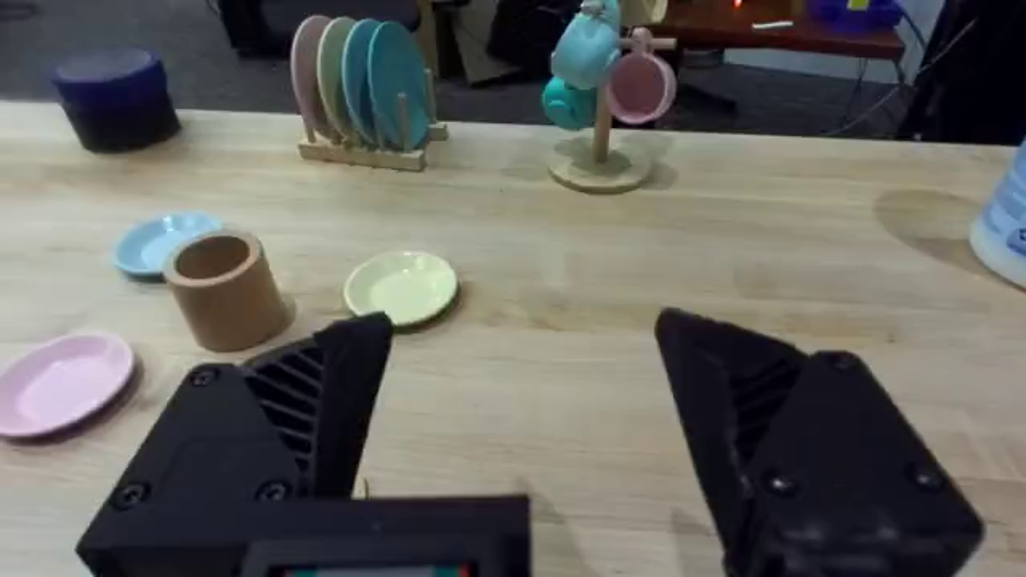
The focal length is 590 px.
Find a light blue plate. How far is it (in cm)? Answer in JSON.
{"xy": [157, 234], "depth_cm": 47.4}
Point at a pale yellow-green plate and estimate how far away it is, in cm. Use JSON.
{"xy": [404, 286], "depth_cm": 42.9}
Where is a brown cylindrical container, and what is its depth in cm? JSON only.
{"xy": [218, 278], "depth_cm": 35.3}
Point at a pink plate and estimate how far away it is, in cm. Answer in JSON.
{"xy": [69, 375], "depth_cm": 36.2}
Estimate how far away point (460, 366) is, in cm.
37.5
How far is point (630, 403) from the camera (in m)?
0.353
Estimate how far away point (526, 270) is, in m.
0.451
